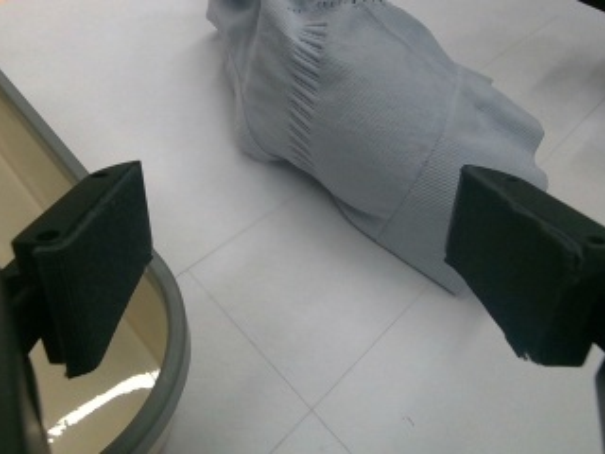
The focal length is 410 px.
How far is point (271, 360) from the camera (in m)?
0.192
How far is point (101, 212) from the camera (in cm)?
8.3
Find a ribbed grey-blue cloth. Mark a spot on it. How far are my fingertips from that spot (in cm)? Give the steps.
Where the fingertips would meet: pixel (290, 209), depth ≈ 10.8 cm
Ribbed grey-blue cloth: pixel (362, 108), depth ≈ 19.6 cm
Ahead = object depth − fingertip depth = 19.6 − 10.8 = 8.8 cm
Right of the fingertips ≈ 3.8 cm
Down from the fingertips ≈ -5.2 cm
Distance = √(ahead² + right² + down²) = √(8.8² + 3.8² + (-5.2)²) = 10.9 cm
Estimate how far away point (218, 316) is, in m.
0.201
